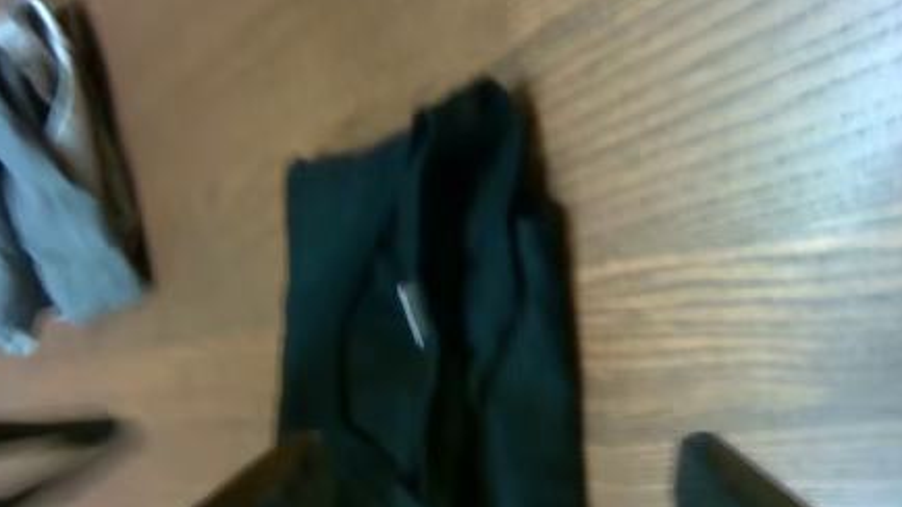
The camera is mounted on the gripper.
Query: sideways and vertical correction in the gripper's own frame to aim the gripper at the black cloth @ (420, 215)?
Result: 3.9 cm to the left, 5.7 cm down.
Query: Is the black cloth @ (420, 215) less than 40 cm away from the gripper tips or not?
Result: Yep.
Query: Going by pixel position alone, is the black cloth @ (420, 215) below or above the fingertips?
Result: Above.
